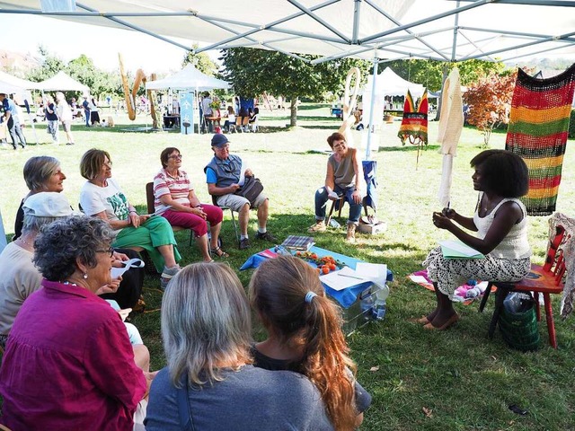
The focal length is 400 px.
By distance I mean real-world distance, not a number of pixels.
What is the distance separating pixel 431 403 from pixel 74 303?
2.19 metres

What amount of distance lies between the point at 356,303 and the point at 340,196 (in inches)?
99.6

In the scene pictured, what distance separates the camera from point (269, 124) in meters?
23.7

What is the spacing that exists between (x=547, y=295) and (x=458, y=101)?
2.49m

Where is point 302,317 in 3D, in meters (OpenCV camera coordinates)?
(0.05, 0.36, 1.40)

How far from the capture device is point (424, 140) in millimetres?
8312

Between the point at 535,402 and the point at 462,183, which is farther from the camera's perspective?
the point at 462,183

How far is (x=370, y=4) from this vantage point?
12.5 feet

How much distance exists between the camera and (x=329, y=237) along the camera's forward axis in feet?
17.9

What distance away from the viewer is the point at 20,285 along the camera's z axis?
2117 millimetres

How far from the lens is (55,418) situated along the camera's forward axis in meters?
1.43

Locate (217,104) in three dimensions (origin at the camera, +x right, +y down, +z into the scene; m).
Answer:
(-3.78, -6.02, 21.83)

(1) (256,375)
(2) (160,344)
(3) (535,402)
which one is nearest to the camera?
(1) (256,375)

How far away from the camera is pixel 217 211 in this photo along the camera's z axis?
4891 mm

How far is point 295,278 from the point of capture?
1.40 meters

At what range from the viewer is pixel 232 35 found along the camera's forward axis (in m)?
5.39

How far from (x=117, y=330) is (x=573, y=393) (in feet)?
9.32

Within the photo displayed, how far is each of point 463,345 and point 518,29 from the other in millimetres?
4114

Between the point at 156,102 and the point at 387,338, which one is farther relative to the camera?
the point at 156,102

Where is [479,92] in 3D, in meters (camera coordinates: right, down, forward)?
(6.71, -4.29, 14.08)

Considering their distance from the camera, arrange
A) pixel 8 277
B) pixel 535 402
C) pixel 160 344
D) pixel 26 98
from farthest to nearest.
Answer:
pixel 26 98, pixel 160 344, pixel 535 402, pixel 8 277

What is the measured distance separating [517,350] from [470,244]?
885 mm

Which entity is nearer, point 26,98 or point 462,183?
point 462,183
